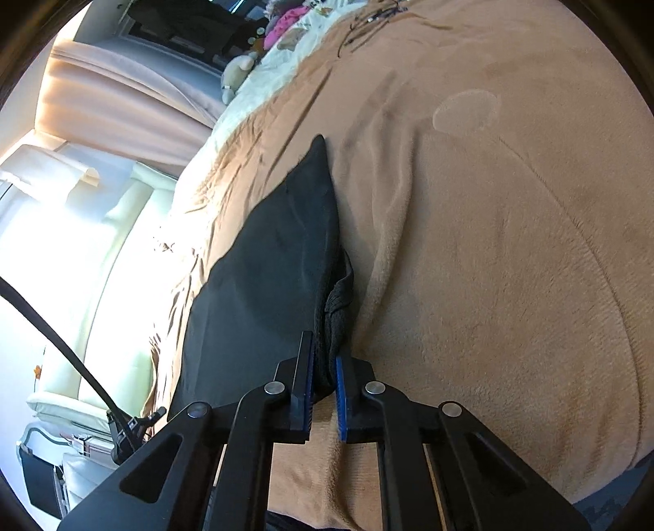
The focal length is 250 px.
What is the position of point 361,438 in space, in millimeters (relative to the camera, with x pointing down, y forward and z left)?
(48, 63, -11)

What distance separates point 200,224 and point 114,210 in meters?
0.936

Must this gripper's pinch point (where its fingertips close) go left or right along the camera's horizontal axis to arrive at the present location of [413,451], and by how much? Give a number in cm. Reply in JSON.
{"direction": "right", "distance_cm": 2.0}

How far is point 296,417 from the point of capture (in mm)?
67

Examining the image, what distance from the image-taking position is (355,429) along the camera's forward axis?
2.47 inches

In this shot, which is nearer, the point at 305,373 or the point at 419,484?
the point at 419,484

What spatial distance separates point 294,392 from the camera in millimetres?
76

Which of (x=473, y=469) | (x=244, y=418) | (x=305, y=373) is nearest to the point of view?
(x=473, y=469)

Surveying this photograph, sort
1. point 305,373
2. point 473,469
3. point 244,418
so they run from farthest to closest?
point 305,373 > point 244,418 > point 473,469

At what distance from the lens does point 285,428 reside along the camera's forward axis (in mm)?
63

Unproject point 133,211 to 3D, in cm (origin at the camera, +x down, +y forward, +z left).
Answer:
(-43.3, 138.7, 132.4)

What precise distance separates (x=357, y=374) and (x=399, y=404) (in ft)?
0.070

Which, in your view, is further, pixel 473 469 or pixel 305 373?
pixel 305 373

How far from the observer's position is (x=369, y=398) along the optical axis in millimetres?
72

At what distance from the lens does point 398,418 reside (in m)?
0.061

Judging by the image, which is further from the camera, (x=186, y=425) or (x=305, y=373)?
(x=305, y=373)

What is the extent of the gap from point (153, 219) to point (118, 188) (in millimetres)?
426

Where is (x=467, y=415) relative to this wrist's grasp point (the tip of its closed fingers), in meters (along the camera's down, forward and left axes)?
(0.006, -0.070, -0.041)

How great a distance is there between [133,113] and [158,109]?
205 mm

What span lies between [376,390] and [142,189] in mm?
2122

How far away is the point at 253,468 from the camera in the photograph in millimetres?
44

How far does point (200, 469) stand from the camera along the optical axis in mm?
43

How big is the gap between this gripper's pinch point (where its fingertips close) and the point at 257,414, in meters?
0.069

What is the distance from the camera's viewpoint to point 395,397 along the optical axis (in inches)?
2.79

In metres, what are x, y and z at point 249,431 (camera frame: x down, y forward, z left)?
(0.041, 0.056, 0.020)
